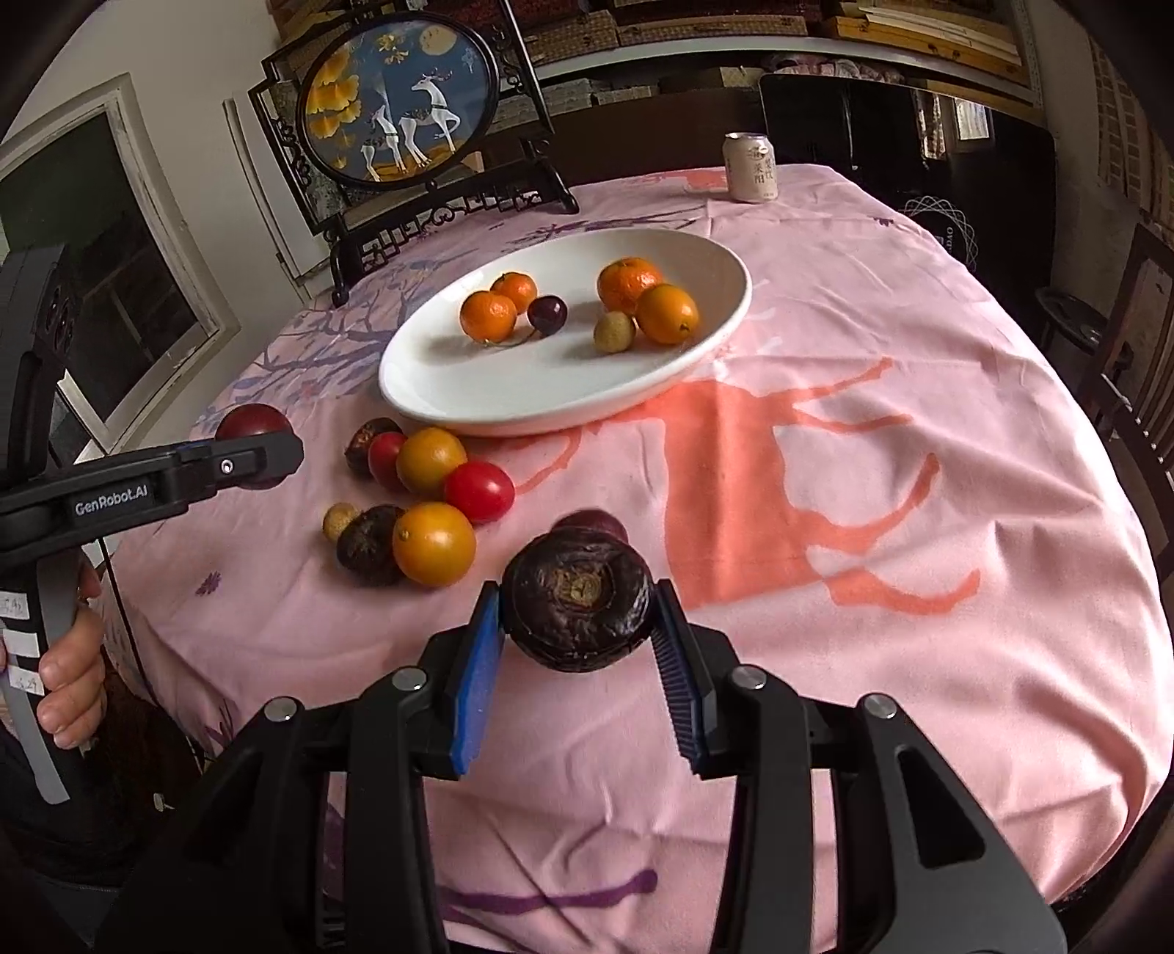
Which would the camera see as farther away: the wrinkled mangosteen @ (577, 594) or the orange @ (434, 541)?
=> orange
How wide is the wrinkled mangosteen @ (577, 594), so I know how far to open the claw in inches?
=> 1.5
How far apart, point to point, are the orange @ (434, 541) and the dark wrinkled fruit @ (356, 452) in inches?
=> 4.7
